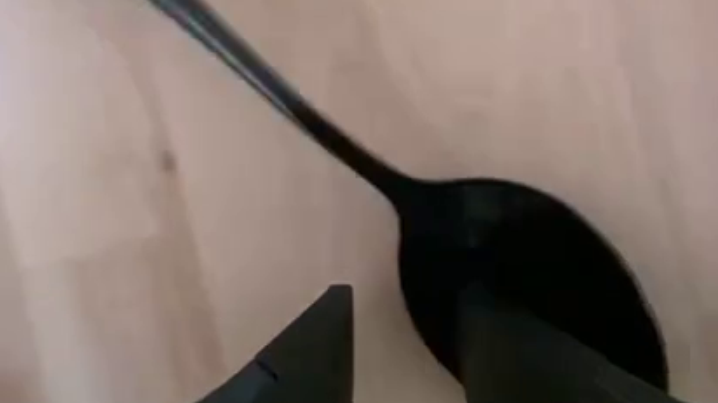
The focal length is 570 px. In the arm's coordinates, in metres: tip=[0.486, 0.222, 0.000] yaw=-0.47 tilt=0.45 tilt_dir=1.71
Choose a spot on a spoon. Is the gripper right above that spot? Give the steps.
Spoon: pixel (513, 273)
Spot straight below the gripper: (410, 307)
Error right in the image: about 0.019 m
Error up in the image: about 0.009 m
Image right, in the arm's axes = (cos(yaw), sin(yaw)) = (cos(-0.47), sin(-0.47)) = (0.892, -0.453)
Image up, in the arm's axes = (-sin(yaw), cos(yaw)) = (0.453, 0.892)
Move = error right * image right + error up * image up = 0.019 * (0.892, -0.453) + 0.009 * (0.453, 0.892) = (0.021, -0.001) m
New position = tip + move = (0.486, 0.222) + (0.021, -0.001) = (0.507, 0.221) m
Length of the move = sqrt(0.021^2 + (-0.001)^2) = 0.021 m
Lined up (within 0.02 m)? 0.021 >= 0.02, so no
